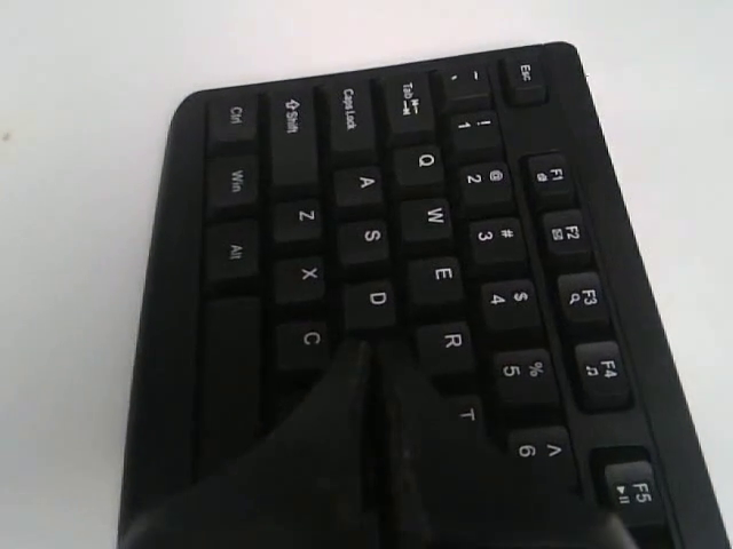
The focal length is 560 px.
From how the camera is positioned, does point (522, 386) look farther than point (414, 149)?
No

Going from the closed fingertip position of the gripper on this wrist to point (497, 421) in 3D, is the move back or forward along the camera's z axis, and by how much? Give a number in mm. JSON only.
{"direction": "forward", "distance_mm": 21}

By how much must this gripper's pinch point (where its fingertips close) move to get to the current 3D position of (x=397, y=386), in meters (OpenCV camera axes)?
(0.004, -0.012, -0.027)

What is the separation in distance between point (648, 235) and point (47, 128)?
0.208 meters

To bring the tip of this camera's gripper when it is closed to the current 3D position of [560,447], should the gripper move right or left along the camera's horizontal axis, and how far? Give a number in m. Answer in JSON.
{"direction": "right", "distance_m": 0.045}

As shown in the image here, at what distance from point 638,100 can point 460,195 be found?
76 mm

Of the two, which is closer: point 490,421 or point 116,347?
point 490,421

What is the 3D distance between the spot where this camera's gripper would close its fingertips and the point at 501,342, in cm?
4.5

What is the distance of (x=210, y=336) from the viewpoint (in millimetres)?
156

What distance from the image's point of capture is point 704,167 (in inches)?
7.07

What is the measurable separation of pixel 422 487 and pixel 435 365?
8.6 cm

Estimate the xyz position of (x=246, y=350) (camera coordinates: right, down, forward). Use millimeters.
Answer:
(-32, 27, 153)

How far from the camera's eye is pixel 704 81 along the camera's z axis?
0.630 feet

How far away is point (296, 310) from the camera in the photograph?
0.156 metres

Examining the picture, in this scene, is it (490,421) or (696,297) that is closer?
(490,421)

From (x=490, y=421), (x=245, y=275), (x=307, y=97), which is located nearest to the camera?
(x=490, y=421)

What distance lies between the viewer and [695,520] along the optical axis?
13.0 cm

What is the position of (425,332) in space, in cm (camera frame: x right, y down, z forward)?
(1.6, 2.1, 15.0)

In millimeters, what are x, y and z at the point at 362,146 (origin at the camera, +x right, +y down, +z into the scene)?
(-1, -33, 176)

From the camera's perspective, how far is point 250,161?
6.97 inches

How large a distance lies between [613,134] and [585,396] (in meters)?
0.091

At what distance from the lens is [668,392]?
0.142 metres

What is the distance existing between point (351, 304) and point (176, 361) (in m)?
0.050

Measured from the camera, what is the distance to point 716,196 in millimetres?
176

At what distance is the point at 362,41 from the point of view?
0.691 ft

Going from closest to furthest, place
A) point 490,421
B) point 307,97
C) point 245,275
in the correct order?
point 490,421 < point 245,275 < point 307,97

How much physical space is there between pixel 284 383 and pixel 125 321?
60 mm
